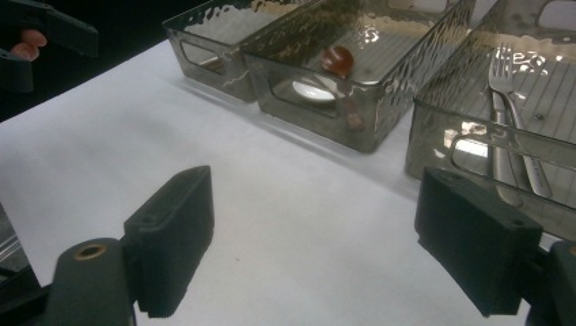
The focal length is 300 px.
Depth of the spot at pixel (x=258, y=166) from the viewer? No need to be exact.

0.29 metres or so.

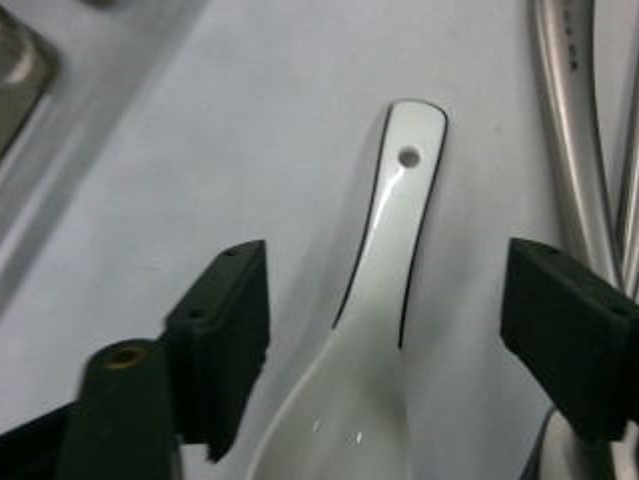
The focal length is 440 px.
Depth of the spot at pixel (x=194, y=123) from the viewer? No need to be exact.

0.13 metres or so.

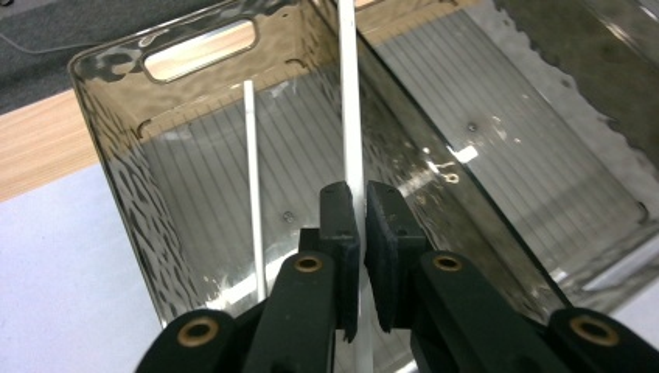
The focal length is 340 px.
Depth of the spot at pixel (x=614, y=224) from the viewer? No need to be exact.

0.25 metres or so.

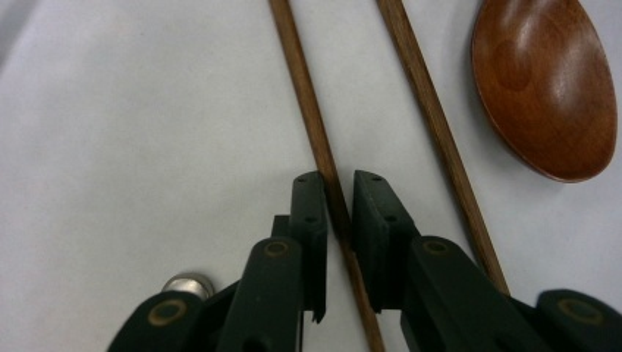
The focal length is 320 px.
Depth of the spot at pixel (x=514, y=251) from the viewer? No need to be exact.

0.11 metres or so.

